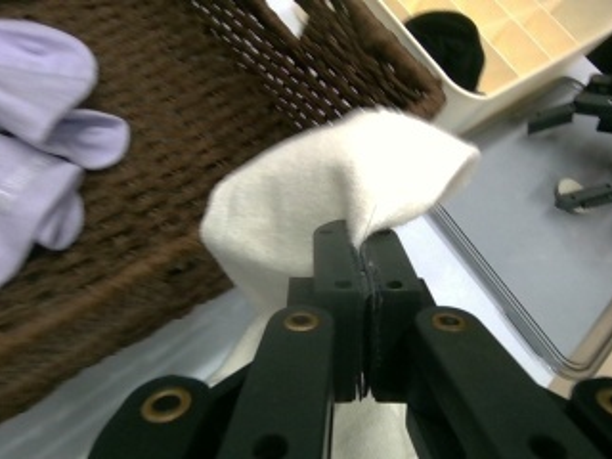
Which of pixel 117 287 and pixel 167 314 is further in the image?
pixel 167 314

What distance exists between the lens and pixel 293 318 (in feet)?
0.24

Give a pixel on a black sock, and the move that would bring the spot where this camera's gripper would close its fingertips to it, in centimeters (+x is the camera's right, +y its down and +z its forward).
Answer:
[446,43], offset (8.8, -13.9, 17.8)

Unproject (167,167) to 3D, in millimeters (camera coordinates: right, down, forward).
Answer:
(-89, -40, 265)

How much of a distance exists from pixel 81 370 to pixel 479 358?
0.20 meters

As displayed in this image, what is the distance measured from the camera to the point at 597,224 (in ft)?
1.22

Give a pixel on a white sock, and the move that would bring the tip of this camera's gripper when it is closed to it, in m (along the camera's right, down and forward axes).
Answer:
(337, 182), offset (-0.003, -0.019, 0.000)

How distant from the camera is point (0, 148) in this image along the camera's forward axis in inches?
8.64

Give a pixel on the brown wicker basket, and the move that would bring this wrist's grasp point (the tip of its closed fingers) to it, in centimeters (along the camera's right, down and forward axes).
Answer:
[194,240], offset (-4.6, -0.3, 1.3)

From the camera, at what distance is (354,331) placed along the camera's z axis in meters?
0.08

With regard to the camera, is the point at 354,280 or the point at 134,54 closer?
the point at 354,280

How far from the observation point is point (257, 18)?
26.8 centimetres

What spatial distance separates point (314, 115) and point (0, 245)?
193 mm

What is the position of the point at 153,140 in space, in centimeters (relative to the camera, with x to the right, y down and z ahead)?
(-9.9, -5.8, 27.0)

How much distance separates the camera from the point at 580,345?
1.015ft

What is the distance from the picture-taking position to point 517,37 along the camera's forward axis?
1.271ft

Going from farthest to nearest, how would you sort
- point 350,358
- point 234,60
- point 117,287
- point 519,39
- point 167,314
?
point 519,39
point 234,60
point 167,314
point 117,287
point 350,358

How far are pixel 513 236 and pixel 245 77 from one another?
248 mm

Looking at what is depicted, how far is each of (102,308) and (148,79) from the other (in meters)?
0.21

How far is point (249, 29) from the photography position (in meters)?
0.28
